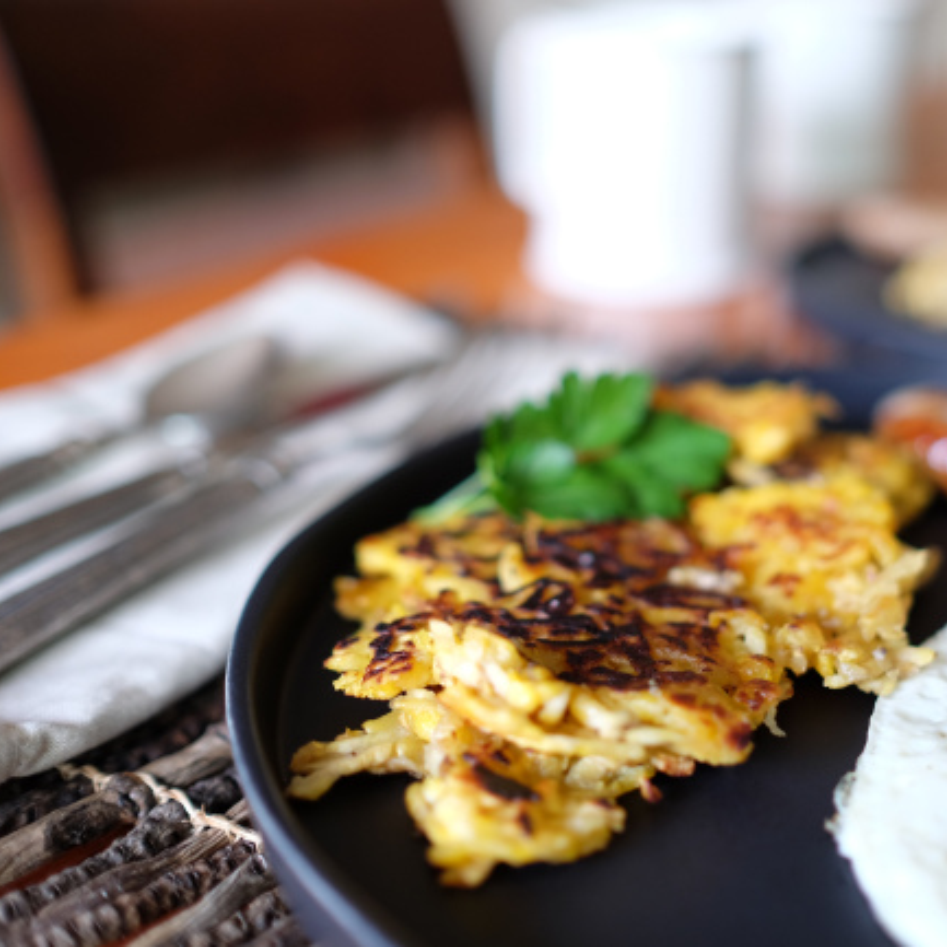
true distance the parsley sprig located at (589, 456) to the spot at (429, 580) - 0.048 m.
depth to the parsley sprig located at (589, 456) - 0.338 m.
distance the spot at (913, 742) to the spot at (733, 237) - 0.214 m.
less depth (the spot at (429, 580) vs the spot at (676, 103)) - The spot at (429, 580).
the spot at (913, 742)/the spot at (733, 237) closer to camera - The spot at (913, 742).
